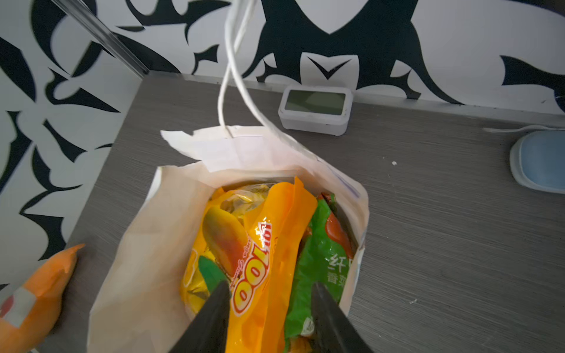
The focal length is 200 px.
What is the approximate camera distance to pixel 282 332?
0.140 meters

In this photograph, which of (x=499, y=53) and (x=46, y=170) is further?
(x=46, y=170)

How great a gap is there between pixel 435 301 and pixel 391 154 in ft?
0.743

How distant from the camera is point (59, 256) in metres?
0.453

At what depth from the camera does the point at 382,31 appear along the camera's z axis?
0.311 m

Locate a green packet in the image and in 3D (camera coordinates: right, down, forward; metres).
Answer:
(324, 259), at (0.049, 0.071, 0.182)

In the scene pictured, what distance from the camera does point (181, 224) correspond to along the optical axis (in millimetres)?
200

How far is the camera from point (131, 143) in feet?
1.804

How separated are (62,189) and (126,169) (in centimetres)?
19.3

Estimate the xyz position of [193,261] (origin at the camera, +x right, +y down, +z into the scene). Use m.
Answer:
(-0.083, 0.084, 0.210)

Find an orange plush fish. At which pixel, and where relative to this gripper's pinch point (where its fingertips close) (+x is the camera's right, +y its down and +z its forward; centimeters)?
[36,291], offset (-50.2, 17.8, 32.9)

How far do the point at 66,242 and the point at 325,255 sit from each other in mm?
763

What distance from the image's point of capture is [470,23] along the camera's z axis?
0.874 feet

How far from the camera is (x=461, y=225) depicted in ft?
1.022

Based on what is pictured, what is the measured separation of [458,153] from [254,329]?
0.414 meters

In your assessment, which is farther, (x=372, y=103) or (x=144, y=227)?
(x=372, y=103)

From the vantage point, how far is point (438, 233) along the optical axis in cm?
31.7

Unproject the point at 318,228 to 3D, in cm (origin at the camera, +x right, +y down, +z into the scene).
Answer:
(4.5, 4.5, 18.7)
